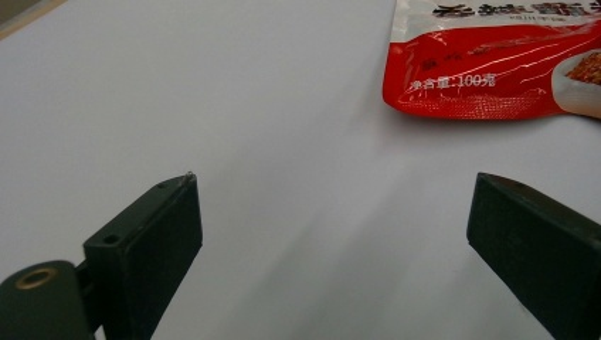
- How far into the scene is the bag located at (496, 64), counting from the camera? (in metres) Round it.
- ~0.14 m.
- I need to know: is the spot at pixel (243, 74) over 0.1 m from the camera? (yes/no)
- Yes.
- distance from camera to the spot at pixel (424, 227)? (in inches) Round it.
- ~5 in.
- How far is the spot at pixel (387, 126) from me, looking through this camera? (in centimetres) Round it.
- ~16 cm.
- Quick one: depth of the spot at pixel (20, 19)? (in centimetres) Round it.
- ~36 cm.
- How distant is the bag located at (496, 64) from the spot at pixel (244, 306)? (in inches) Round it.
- ~6 in.
